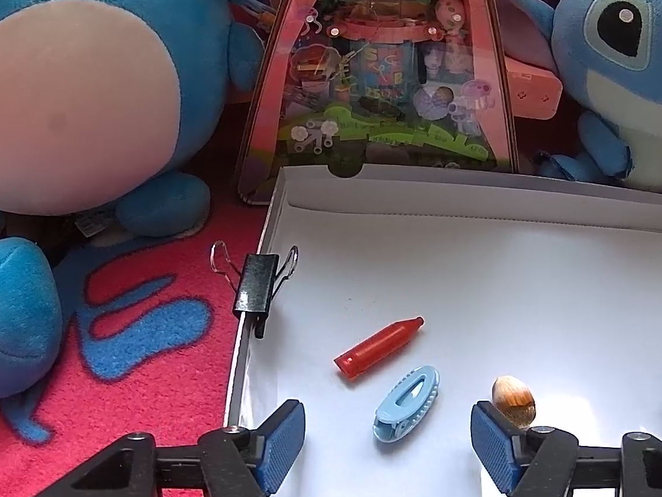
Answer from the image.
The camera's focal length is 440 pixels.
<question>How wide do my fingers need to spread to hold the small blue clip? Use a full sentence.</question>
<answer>The estimated width of the small blue clip is 0.7 in.</answer>
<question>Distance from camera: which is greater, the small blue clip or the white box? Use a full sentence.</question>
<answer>Comparing the white box and the small blue clip, the more distant object is the white box.</answer>
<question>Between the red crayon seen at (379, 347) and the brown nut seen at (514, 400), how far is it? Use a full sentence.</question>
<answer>Measured in 3D, the distance from the brown nut to the red crayon is 2.5 in.</answer>
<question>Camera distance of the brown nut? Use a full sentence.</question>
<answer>In camera coordinates, the brown nut has a depth of 6.9 in.</answer>
